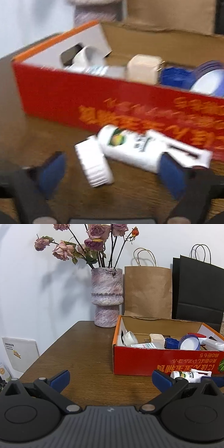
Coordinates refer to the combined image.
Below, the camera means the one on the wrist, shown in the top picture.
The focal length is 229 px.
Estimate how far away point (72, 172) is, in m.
0.192
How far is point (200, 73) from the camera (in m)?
0.289
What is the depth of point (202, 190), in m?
0.074
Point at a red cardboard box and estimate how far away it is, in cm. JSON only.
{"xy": [173, 113], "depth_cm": 18.7}
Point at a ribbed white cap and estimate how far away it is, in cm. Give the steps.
Pixel: (95, 164)
Edge pixels: (84, 141), (103, 185)
Size in pixels = sqrt((103 - 84)**2 + (185 - 141)**2) = 48 px
Actual size ~ 3.6 cm
Depth = focal length * actual size / size in pixels = 229 * 3.6 / 48 = 17.2 cm
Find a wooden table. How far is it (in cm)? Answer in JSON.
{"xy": [20, 141], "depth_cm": 22.6}
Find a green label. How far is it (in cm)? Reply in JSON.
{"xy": [137, 147], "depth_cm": 18.5}
